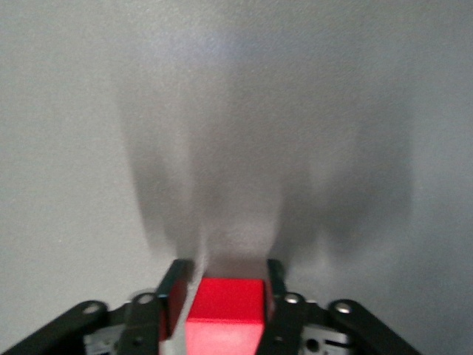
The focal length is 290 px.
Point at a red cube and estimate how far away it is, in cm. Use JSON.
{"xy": [225, 319], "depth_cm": 12.0}
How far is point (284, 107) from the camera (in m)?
0.138
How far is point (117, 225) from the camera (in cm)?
15.5
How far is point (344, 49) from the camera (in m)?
0.131
